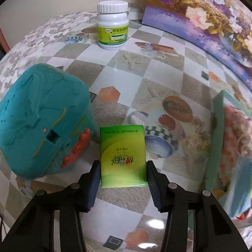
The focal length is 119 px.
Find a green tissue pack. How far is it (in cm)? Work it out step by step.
Position in the image: (123, 155)
Endpoints: (121, 125), (124, 187)
Apparent span = sqrt((124 - 121)^2 + (187 - 125)^2) = 62 px
Actual span ≈ 6.2 cm
Distance from the camera = focal length * actual span / apparent span = 119 * 6.2 / 62 = 11.9 cm
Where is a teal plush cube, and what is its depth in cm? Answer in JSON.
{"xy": [41, 124], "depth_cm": 5.7}
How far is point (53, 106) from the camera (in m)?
0.060
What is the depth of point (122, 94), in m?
0.163
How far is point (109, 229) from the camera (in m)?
0.112
